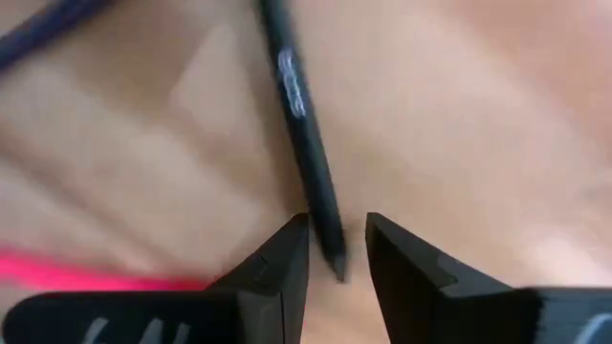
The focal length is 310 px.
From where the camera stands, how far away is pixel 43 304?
0.111 feet

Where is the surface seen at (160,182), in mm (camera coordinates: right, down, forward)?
(-57, 4, 115)

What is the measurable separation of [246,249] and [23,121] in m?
0.094

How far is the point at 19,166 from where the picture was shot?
0.116 metres

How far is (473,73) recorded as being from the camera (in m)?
0.103

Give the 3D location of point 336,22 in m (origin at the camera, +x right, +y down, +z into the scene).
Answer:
(0.008, -0.049, 0.101)

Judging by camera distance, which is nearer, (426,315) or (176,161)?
(426,315)

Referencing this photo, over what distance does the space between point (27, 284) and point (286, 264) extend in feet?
0.422

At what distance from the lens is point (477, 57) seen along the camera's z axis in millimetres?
102

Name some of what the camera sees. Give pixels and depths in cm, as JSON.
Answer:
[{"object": "black pen", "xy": [306, 124], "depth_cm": 10.6}]

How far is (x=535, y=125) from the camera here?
4.16 inches

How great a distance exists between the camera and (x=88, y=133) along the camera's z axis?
11.2cm

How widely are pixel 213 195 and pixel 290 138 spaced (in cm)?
3.6

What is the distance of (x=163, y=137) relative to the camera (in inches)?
4.38

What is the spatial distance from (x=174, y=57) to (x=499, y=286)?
114mm

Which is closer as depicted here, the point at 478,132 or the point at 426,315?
the point at 426,315

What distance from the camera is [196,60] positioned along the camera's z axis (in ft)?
0.345
